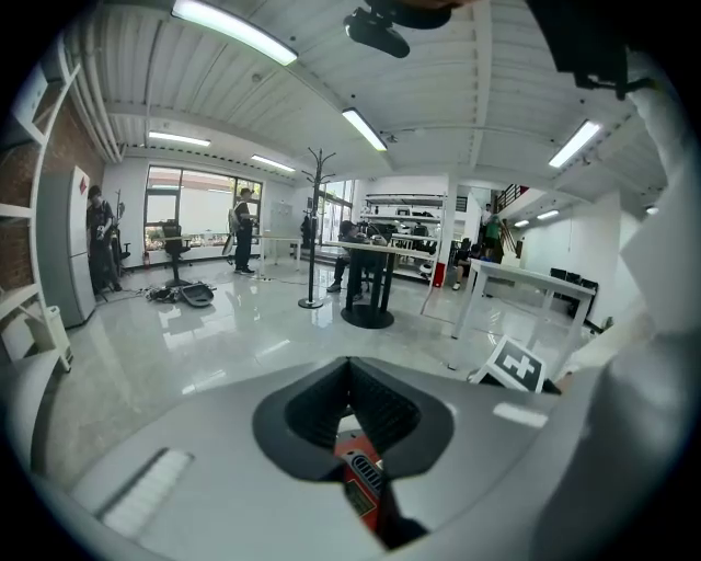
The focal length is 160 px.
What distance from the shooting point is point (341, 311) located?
1684 millimetres

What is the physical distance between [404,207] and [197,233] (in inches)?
205.45

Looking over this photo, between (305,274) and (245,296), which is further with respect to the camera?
(305,274)

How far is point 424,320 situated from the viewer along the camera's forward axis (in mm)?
1634

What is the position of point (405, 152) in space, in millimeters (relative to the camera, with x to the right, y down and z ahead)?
(1204, -2639, 2850)

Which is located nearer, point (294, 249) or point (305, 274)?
point (305, 274)

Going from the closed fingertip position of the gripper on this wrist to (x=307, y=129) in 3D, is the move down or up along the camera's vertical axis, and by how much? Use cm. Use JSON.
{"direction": "up", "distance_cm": 274.9}

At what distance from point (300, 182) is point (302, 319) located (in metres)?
5.07

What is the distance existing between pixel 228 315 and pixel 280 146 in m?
3.51

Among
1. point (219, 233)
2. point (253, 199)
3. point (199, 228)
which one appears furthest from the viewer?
point (253, 199)

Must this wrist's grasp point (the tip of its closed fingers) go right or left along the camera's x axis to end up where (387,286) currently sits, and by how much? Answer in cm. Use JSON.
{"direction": "right", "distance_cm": 40.2}

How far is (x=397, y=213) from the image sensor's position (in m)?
3.40

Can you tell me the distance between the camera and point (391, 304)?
2.04 m

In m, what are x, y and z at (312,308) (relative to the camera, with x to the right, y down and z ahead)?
(-0.371, 0.306, 1.716)

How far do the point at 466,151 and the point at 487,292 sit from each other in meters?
2.85

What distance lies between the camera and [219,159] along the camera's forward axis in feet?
10.16

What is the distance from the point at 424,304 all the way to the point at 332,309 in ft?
4.19

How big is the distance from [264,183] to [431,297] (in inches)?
207.20

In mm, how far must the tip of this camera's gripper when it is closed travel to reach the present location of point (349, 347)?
1111

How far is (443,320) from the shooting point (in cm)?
165.8

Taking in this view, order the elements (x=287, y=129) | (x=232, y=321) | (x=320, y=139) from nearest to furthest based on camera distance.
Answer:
(x=232, y=321) < (x=287, y=129) < (x=320, y=139)

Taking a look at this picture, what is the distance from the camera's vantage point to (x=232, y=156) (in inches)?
122.21

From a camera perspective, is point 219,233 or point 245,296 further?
point 219,233

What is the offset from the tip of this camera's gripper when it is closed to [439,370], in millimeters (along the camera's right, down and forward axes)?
(589, 541, 807)

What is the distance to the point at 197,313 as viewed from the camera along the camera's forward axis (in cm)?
124.4

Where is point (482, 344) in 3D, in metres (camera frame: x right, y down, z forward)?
(1.203, 0.583, 1.187)

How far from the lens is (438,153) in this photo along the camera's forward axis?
2607mm
